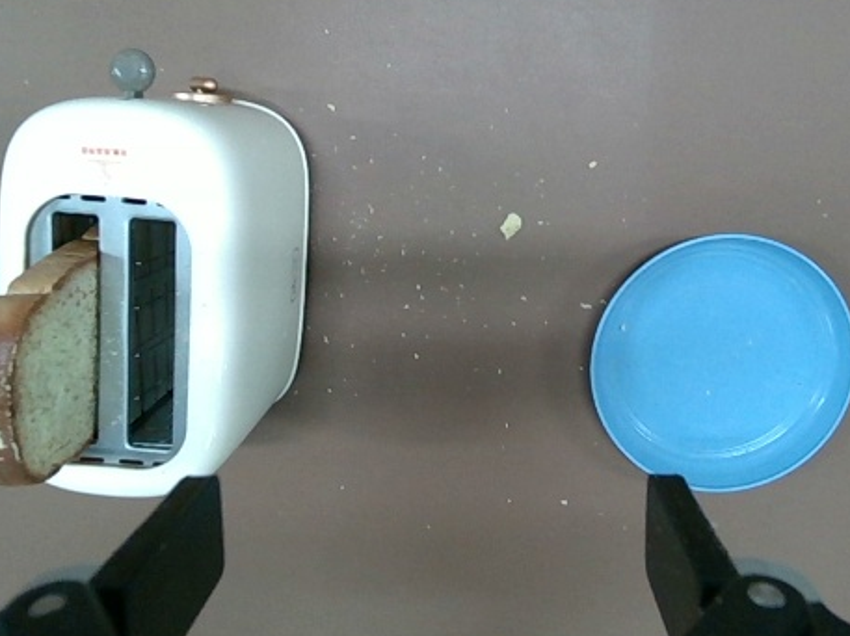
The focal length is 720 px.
To aim directly at the toaster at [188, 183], the end effector must shift, in its own camera frame, up.
The left/right gap between the gripper fingers and the toaster measures 0.143 meters left.
In the photo, the blue plate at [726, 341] is found to the right of the gripper.
For the fingers to line up with the bread slice at [36, 341], the hand should shift 0.197 meters left.
The blue plate has a depth from the camera of 0.544 meters.
The toaster lies at roughly 0.373 meters from the camera.
